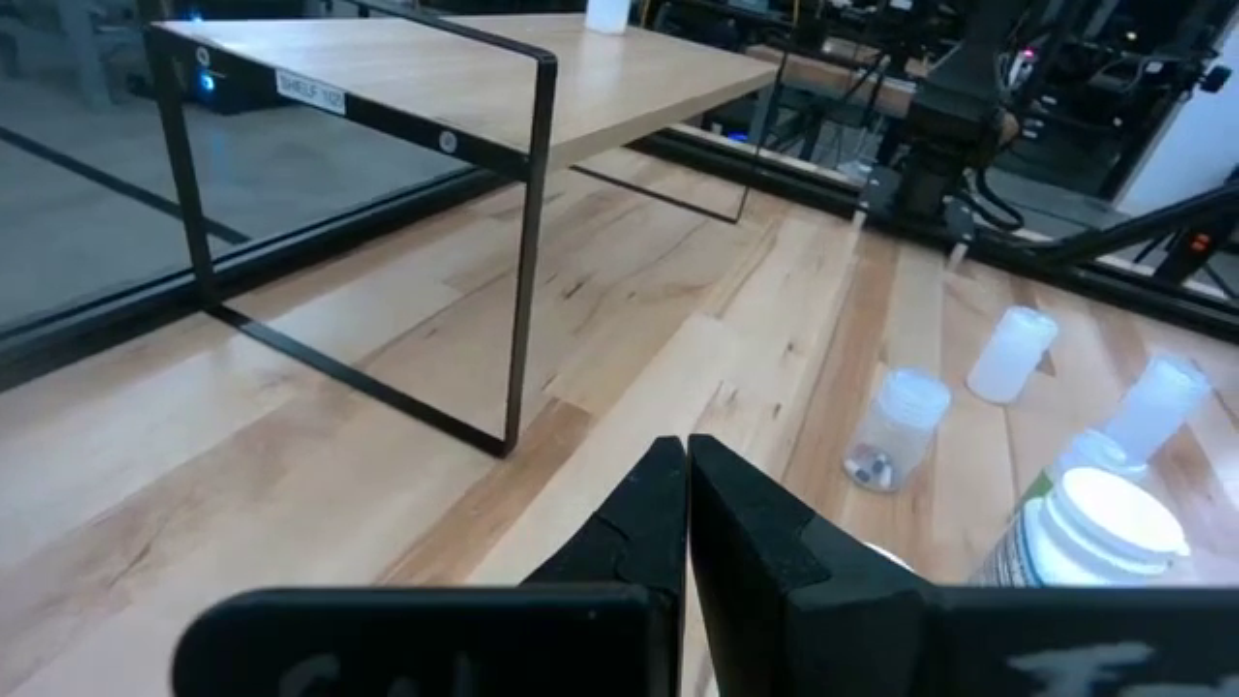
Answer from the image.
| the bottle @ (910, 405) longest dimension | 67 mm. |
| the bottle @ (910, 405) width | 31 mm. |
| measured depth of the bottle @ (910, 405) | 306 mm. |
